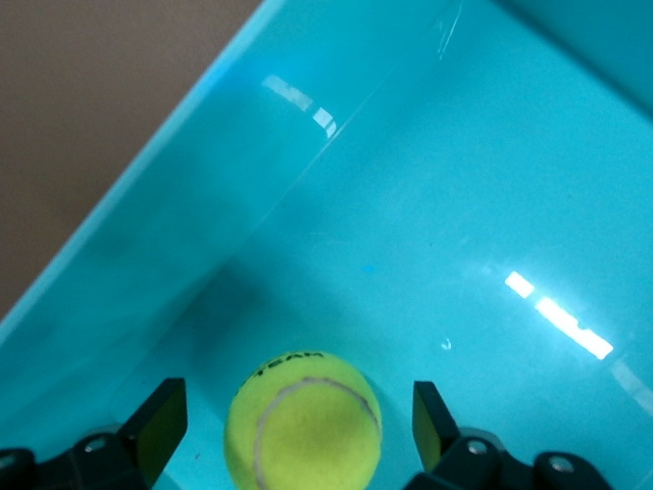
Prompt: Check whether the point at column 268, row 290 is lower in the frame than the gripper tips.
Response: no

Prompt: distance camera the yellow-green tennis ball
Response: about 14 cm

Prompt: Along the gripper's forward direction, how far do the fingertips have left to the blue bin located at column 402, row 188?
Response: about 5 cm

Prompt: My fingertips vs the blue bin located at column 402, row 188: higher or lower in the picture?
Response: lower

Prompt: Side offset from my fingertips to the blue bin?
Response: 5 cm to the right

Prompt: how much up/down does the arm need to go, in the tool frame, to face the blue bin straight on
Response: 8 cm up

